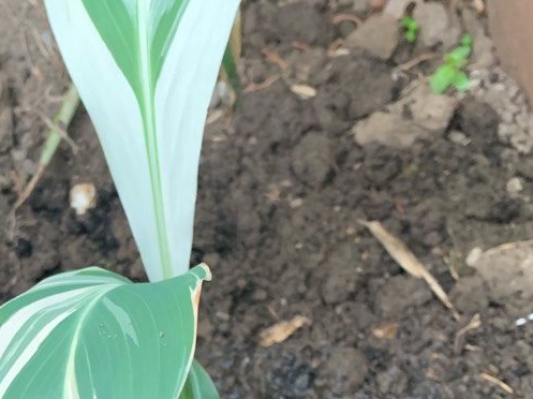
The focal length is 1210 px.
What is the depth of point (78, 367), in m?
0.475
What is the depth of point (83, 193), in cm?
82.1
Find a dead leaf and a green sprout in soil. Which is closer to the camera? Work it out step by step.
Dead leaf: pixel (409, 262), depth ≈ 76.6 cm
Green sprout in soil: pixel (98, 326), depth ≈ 48.7 cm
Comparison: 48.7 < 76.6
Closer to the camera: green sprout in soil
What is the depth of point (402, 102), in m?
0.833
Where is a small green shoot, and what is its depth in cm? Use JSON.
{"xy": [454, 69], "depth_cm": 83.9}
